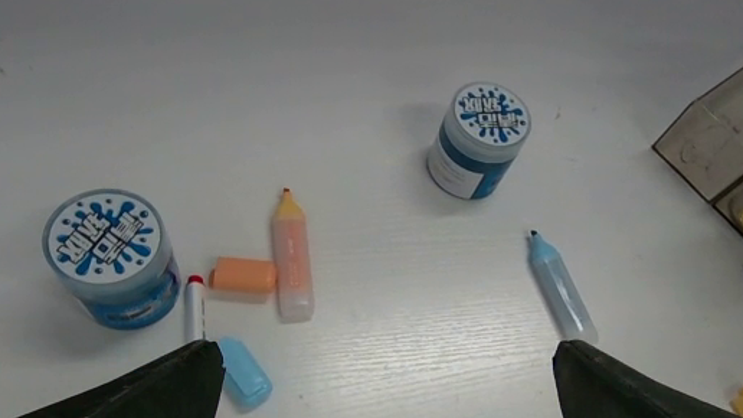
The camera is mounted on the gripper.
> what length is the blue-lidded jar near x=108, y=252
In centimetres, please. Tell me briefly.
Roughly 8.7 cm at its longest.
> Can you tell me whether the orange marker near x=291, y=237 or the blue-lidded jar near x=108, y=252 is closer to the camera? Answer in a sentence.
That would be the blue-lidded jar.
